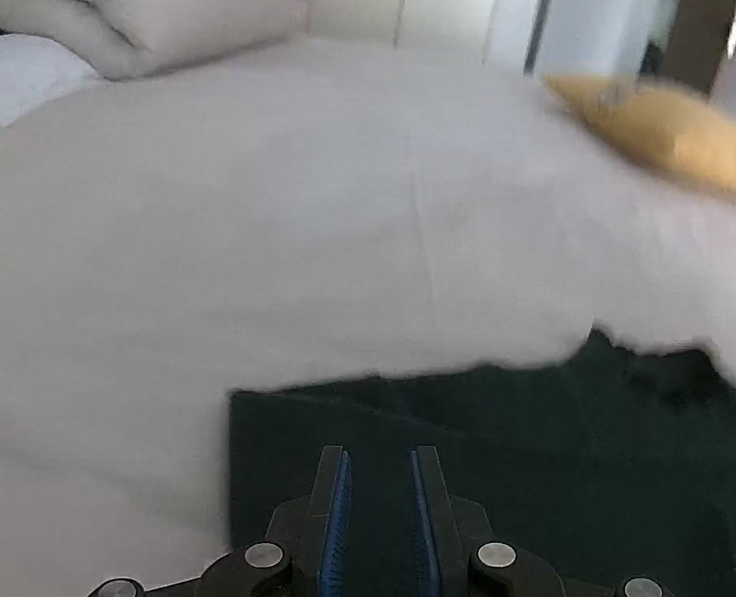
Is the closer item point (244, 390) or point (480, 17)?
point (244, 390)

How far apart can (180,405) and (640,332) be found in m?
0.343

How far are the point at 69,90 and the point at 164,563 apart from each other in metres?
0.894

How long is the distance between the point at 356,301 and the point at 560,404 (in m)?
0.157

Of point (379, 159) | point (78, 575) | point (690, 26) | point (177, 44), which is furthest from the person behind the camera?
point (690, 26)

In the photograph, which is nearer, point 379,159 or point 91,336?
point 91,336

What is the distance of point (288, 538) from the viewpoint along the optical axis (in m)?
0.083

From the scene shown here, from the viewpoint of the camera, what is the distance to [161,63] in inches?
31.03

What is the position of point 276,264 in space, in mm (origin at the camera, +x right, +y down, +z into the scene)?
(-70, -27, 368)

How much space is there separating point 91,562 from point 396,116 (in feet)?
2.290

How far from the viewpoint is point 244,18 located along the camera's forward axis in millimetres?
807

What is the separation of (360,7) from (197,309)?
204.6 centimetres

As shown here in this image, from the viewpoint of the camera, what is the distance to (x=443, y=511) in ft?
0.297

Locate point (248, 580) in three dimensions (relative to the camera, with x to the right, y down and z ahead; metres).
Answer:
(-0.020, 0.046, 0.068)

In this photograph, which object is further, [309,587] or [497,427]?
[497,427]

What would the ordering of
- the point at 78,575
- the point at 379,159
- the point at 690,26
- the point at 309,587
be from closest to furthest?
the point at 309,587
the point at 78,575
the point at 379,159
the point at 690,26

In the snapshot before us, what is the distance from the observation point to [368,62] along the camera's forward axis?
3.484ft

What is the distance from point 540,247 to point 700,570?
325 mm

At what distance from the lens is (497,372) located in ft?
0.929

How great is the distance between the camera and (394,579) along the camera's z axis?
0.176 metres

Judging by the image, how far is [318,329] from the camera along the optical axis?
315 mm

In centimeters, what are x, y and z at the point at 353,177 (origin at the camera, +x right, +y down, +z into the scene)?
(-1.5, -13.1, 51.3)

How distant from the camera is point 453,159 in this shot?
0.598 metres
